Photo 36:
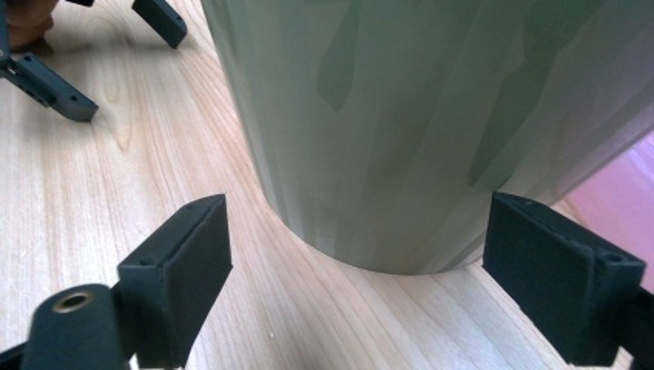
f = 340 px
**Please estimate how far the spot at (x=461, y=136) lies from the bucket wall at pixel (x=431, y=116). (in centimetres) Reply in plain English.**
The actual distance between the spot at (x=461, y=136) and the bucket wall at pixel (x=431, y=116) is close to 1 centimeter.

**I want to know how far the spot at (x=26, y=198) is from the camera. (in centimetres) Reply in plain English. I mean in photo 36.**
Along the camera's viewing axis, the spot at (x=26, y=198) is 17 centimeters out.

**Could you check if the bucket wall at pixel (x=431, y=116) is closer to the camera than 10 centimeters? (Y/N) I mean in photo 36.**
Y

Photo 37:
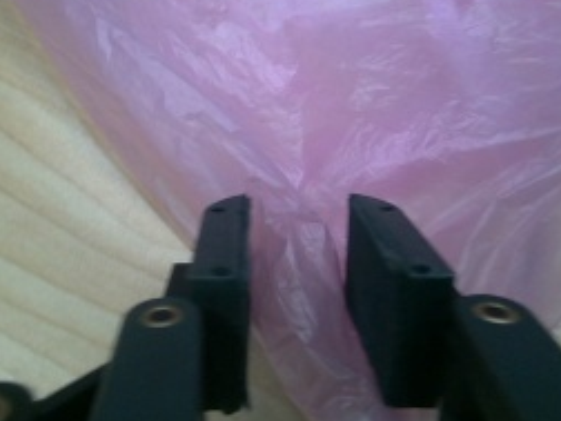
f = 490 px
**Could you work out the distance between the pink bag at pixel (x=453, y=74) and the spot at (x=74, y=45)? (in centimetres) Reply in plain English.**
The distance separating the pink bag at pixel (x=453, y=74) and the spot at (x=74, y=45) is roughly 11 centimeters.

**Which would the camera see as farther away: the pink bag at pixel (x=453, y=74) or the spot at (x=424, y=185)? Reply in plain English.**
Of the pink bag at pixel (x=453, y=74) and the spot at (x=424, y=185), the more distant from the viewpoint is the pink bag at pixel (x=453, y=74).

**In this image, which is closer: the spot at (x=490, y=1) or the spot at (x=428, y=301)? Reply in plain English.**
Between the spot at (x=490, y=1) and the spot at (x=428, y=301), the one closer to the camera is the spot at (x=428, y=301).

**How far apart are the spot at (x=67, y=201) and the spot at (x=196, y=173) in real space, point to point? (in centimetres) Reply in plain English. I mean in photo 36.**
distance from the spot at (x=67, y=201) to the spot at (x=196, y=173) is roughly 7 centimeters

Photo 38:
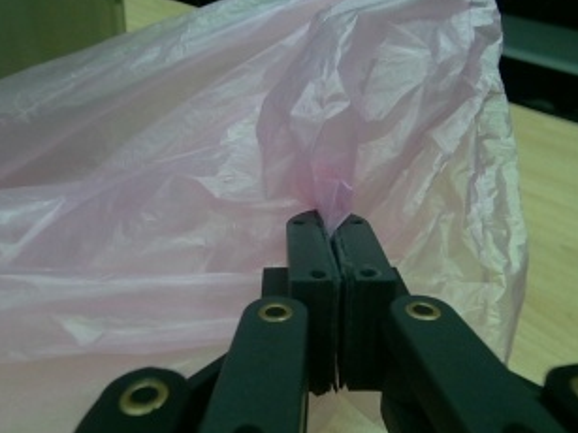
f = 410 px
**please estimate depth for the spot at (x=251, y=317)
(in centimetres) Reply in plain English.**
Seen from the camera, the spot at (x=251, y=317) lies at a depth of 7 centimeters.

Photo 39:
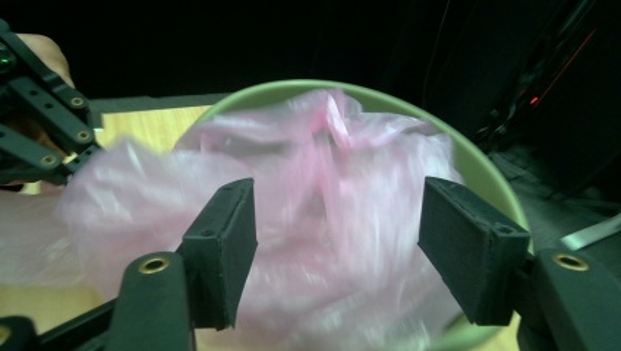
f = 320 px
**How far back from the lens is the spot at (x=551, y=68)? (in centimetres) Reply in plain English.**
The z-distance from the camera to the spot at (x=551, y=68) is 163 centimeters.

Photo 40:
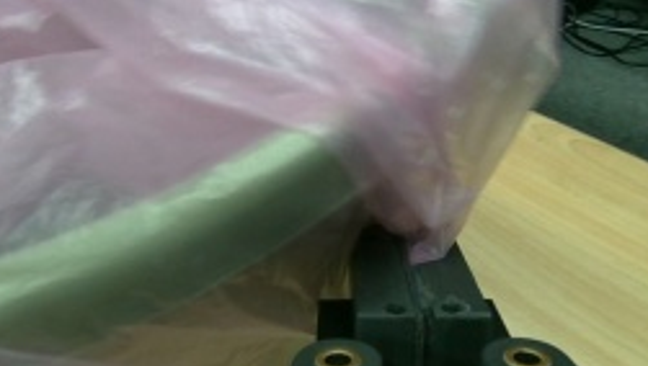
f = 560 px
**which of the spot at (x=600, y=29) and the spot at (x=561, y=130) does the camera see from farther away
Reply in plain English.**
Of the two, the spot at (x=600, y=29) and the spot at (x=561, y=130), the farther is the spot at (x=600, y=29).

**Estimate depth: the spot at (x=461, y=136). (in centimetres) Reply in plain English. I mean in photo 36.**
The spot at (x=461, y=136) lies at roughly 9 centimeters from the camera.

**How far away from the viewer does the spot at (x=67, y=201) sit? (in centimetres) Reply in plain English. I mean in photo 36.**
From the look of it, the spot at (x=67, y=201) is 17 centimeters from the camera.

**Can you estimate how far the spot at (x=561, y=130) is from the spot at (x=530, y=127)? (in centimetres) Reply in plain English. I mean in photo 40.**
In the real scene, the spot at (x=530, y=127) and the spot at (x=561, y=130) are separated by 2 centimeters, point to point.

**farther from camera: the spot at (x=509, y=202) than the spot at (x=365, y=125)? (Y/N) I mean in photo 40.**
Y

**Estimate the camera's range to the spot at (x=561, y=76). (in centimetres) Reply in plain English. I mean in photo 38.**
The depth at the spot at (x=561, y=76) is 180 centimeters.

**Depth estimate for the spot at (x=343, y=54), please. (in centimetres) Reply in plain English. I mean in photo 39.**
The camera is separated from the spot at (x=343, y=54) by 148 centimeters.

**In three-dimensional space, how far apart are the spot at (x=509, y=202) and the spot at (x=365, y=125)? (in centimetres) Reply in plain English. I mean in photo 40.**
The real-world distance between the spot at (x=509, y=202) and the spot at (x=365, y=125) is approximately 27 centimeters.

